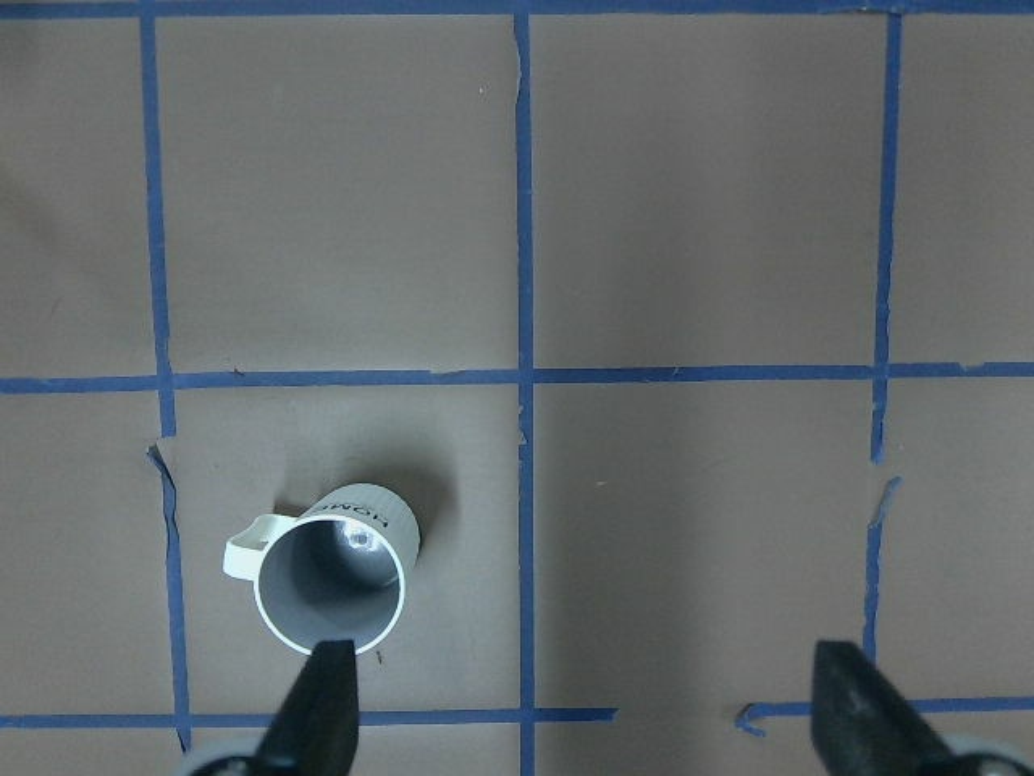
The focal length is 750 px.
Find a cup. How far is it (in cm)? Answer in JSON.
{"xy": [325, 569], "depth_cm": 50.8}
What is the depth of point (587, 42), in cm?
48.2
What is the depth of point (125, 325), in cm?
49.5
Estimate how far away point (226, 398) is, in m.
0.501
